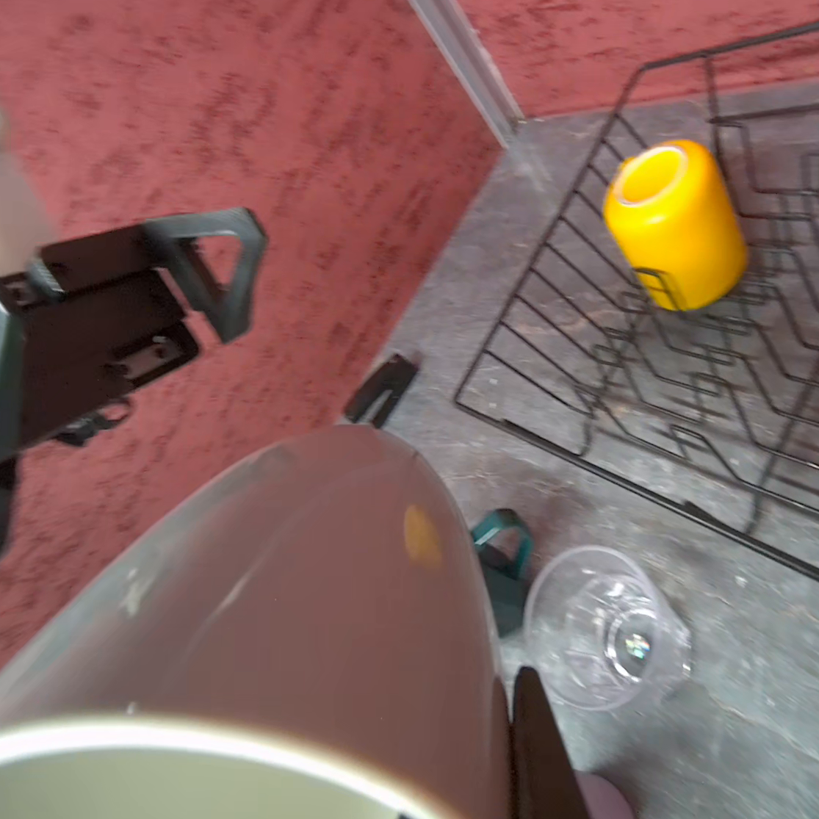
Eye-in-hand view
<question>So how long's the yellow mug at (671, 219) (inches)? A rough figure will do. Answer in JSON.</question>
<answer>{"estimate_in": 5}</answer>
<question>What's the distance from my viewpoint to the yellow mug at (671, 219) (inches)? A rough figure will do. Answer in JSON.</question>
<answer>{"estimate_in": 14}</answer>
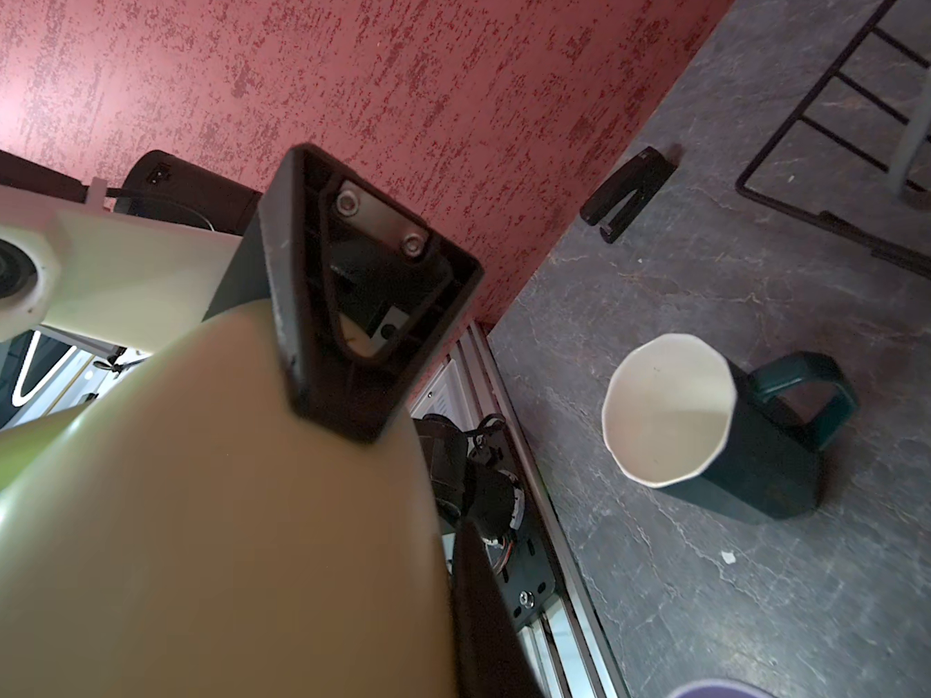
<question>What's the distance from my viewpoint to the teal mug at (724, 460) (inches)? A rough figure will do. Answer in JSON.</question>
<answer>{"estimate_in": 9}</answer>
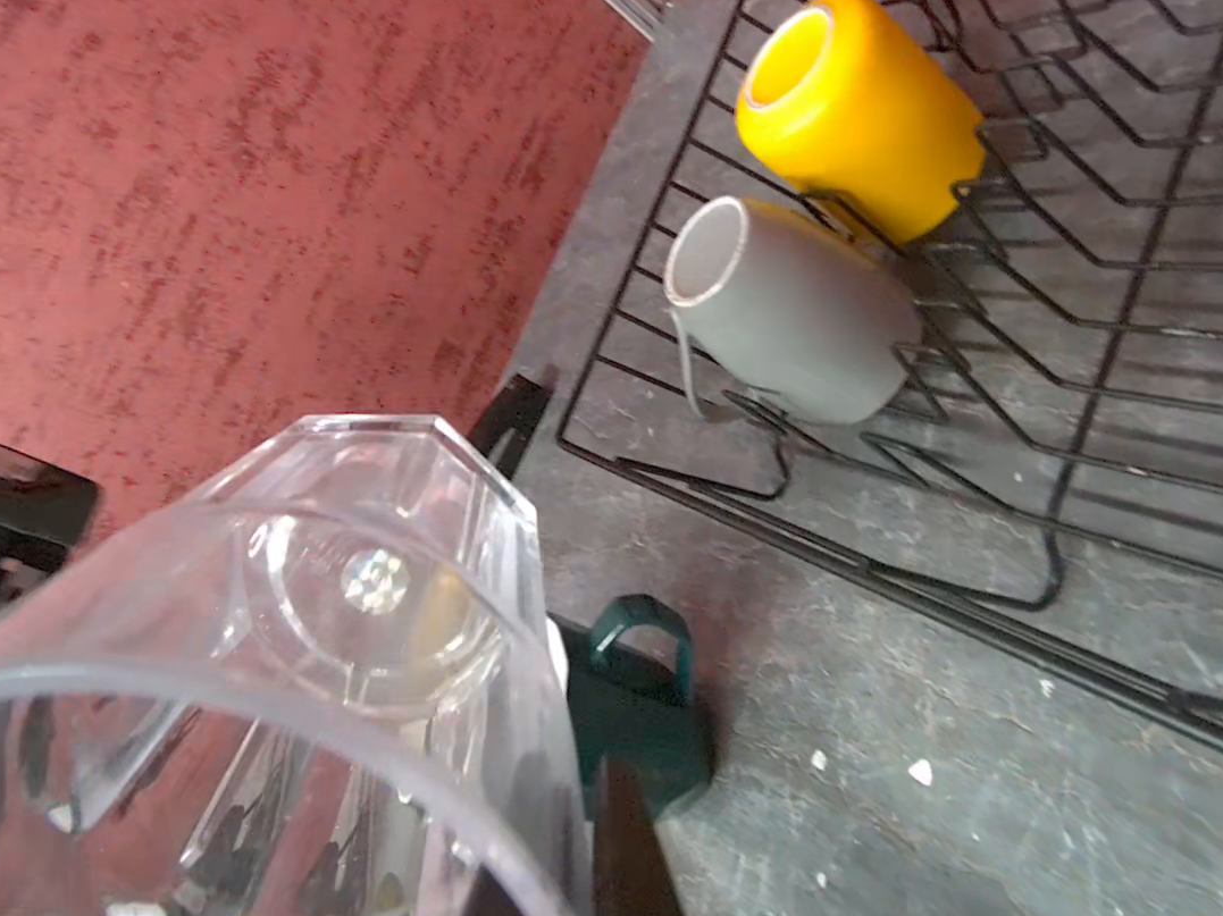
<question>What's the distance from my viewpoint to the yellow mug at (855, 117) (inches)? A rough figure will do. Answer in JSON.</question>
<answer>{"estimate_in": 13}</answer>
